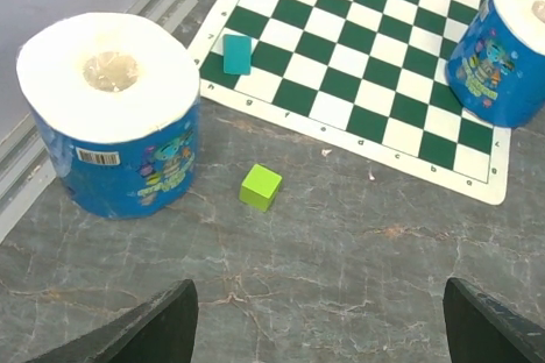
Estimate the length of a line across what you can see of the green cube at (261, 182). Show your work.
Physical size ≈ 3.3 cm
Edge pixels: (250, 206), (268, 169)
Apparent size = √((268 − 250)² + (206 − 169)²) = 41 px
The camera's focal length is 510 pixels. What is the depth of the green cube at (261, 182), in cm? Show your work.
Distance from the camera = focal length × physical size ÷ apparent size = 510 × 3.3 ÷ 41 = 41.0 cm
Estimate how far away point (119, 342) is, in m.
0.095
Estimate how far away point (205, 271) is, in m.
0.384
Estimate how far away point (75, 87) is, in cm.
31.1
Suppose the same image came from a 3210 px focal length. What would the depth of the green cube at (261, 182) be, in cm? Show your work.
Distance from the camera = focal length × physical size ÷ apparent size = 3210 × 3.3 ÷ 41 = 258.4 cm
